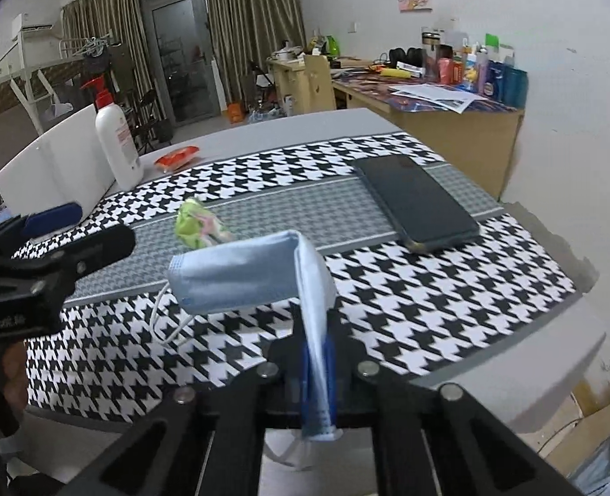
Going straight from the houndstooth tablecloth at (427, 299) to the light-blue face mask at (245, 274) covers 127 mm.
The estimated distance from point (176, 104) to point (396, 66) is 3444 mm.
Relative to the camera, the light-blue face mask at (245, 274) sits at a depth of 139 mm.
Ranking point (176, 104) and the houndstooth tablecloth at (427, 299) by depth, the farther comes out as point (176, 104).
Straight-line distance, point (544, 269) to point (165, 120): 3737 mm.
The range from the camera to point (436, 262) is 203 mm.
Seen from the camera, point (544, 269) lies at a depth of 176 mm.
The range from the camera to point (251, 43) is 2790 mm.
